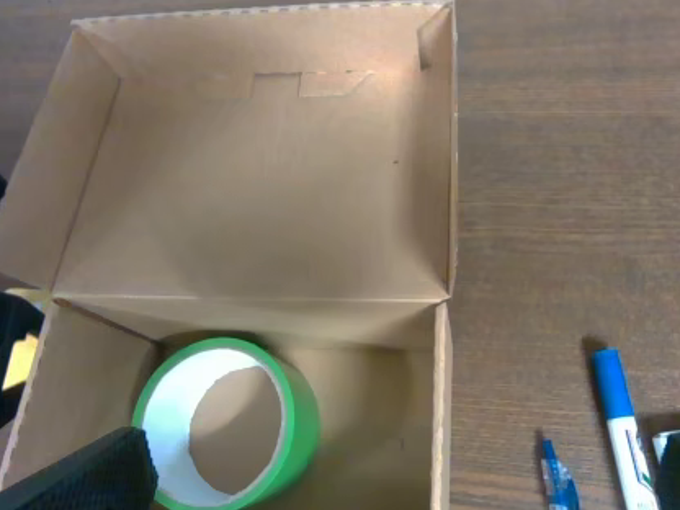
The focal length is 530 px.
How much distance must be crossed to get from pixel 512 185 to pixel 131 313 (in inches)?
9.62

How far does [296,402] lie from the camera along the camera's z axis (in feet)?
0.934

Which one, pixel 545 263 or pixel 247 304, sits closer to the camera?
pixel 247 304

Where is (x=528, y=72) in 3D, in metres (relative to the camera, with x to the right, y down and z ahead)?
(0.140, -0.135, 0.378)

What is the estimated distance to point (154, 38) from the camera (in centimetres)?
28.3

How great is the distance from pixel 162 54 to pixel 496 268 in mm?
227

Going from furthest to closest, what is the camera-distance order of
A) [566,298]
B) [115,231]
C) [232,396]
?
[232,396]
[566,298]
[115,231]

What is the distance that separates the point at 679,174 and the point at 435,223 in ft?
0.665

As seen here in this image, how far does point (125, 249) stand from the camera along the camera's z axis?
27.4cm

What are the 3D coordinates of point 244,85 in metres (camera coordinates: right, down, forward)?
(-0.050, -0.091, 0.296)

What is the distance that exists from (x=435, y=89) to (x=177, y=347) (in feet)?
0.745

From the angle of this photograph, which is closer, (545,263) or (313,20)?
(313,20)

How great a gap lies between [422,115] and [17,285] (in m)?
0.317

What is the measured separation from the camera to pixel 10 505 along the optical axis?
70mm

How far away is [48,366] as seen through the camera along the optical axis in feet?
0.864

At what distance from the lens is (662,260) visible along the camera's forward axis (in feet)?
1.010

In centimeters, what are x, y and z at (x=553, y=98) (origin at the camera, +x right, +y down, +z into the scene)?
(15.4, -11.3, 36.6)

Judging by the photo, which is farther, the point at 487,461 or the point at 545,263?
the point at 545,263

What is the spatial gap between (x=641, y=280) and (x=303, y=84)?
0.232 m

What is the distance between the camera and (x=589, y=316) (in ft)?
1.007

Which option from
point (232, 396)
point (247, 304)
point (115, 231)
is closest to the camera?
point (247, 304)

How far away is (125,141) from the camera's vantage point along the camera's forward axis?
0.300 m

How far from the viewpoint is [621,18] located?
0.378 metres
